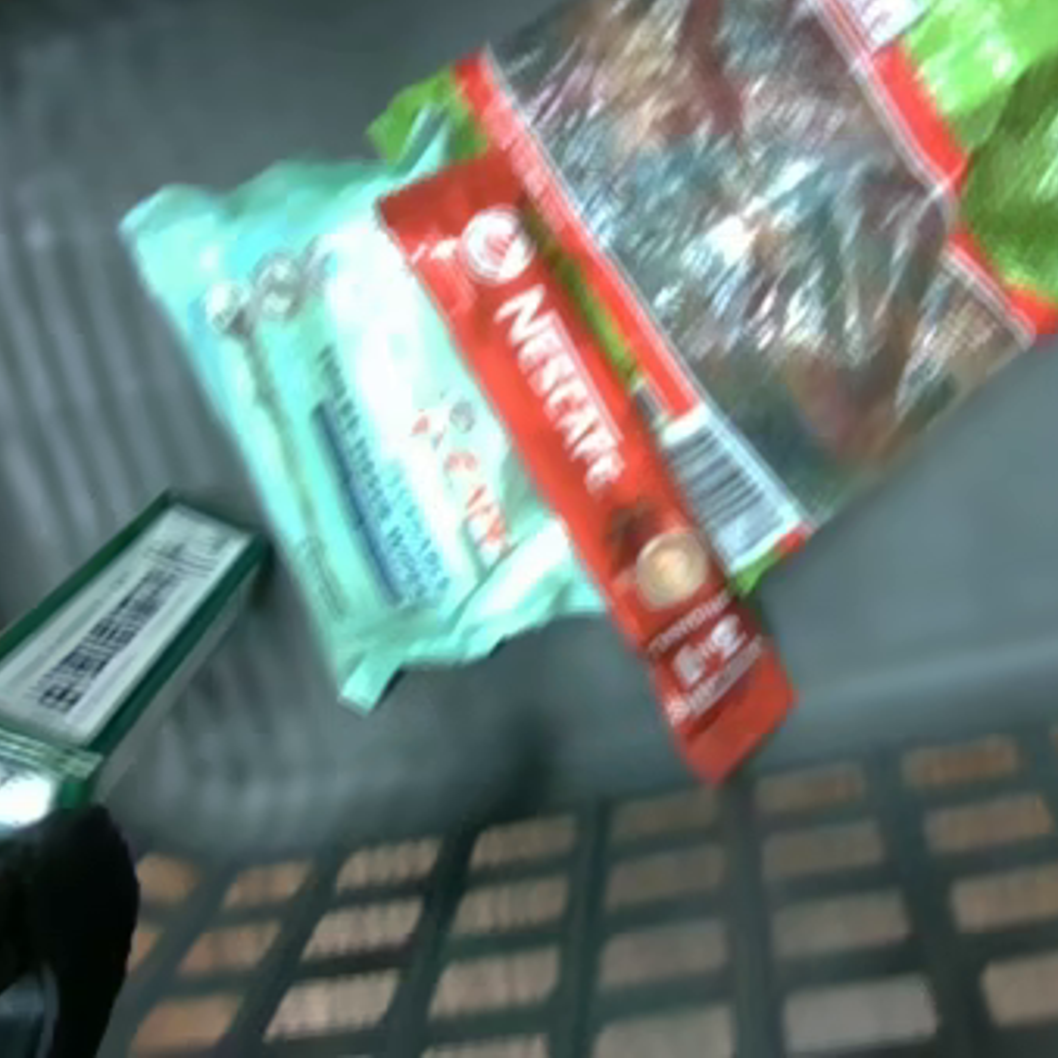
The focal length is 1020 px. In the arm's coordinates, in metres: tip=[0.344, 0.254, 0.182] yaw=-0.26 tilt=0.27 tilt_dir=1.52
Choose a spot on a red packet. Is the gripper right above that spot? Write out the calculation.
Red packet: at (563, 404)
Spot straight below the gripper: (672, 527)
Gap right in the picture ≈ -0.024 m
Gap up in the picture ≈ 0.029 m
Picture right, in the arm's axes = (cos(yaw), sin(yaw)) = (cos(-0.26), sin(-0.26)) = (0.966, -0.257)
Picture up, in the arm's axes = (-sin(yaw), cos(yaw)) = (0.257, 0.966)
Move = gap right * picture right + gap up * picture up = -0.024 * (0.966, -0.257) + 0.029 * (0.257, 0.966) = (-0.016, 0.034) m
New position = tip + move = (0.344, 0.254) + (-0.016, 0.034) = (0.328, 0.288) m
Length of the move = sqrt((-0.016)^2 + 0.034^2) = 0.038 m
Lined up (within 0.02 m)? 0.038 >= 0.02, so no
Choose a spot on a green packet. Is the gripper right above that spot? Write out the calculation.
Green packet: at (23, 734)
Spot straight below the gripper: (672, 527)
Gap right in the picture ≈ -0.113 m
Gap up in the picture ≈ -0.026 m
Picture right, in the arm's axes = (cos(yaw), sin(yaw)) = (cos(-0.26), sin(-0.26)) = (0.966, -0.257)
Picture up, in the arm's axes = (-sin(yaw), cos(yaw)) = (0.257, 0.966)
Move = gap right * picture right + gap up * picture up = -0.113 * (0.966, -0.257) + (-0.026) * (0.257, 0.966) = (-0.116, 0.004) m
New position = tip + move = (0.344, 0.254) + (-0.116, 0.004) = (0.228, 0.258) m
Length of the move = sqrt((-0.116)^2 + 0.004^2) = 0.116 m
Lined up (within 0.02 m)? 0.116 >= 0.02, so no
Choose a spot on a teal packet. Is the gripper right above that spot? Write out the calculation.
Teal packet: at (419, 532)
Spot straight below the gripper: (672, 527)
Gap right in the picture ≈ -0.058 m
Gap up in the picture ≈ -0.001 m
Picture right, in the arm's axes = (cos(yaw), sin(yaw)) = (cos(-0.26), sin(-0.26)) = (0.966, -0.257)
Picture up, in the arm's axes = (-sin(yaw), cos(yaw)) = (0.257, 0.966)
Move = gap right * picture right + gap up * picture up = -0.058 * (0.966, -0.257) + (-0.001) * (0.257, 0.966) = (-0.056, 0.014) m
New position = tip + move = (0.344, 0.254) + (-0.056, 0.014) = (0.288, 0.268) m
Length of the move = sqrt((-0.056)^2 + 0.014^2) = 0.058 m
Lined up (within 0.02 m)? 0.058 >= 0.02, so no
